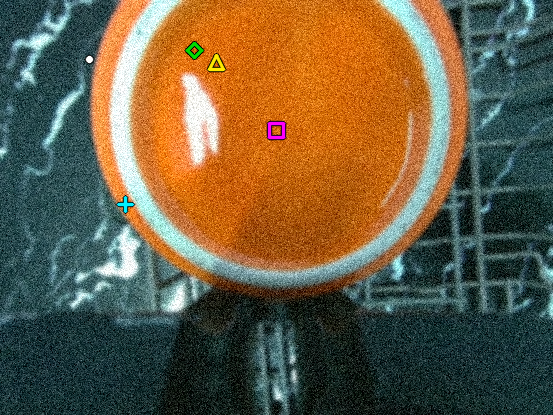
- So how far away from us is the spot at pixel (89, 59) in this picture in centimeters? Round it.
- 24 centimetres
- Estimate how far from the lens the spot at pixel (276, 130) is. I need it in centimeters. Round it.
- 8 centimetres
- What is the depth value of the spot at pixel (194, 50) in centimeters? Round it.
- 8 centimetres
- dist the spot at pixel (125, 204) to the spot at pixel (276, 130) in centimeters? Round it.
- 4 centimetres
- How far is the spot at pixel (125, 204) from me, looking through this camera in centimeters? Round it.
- 8 centimetres
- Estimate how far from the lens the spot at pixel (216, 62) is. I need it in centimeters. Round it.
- 8 centimetres
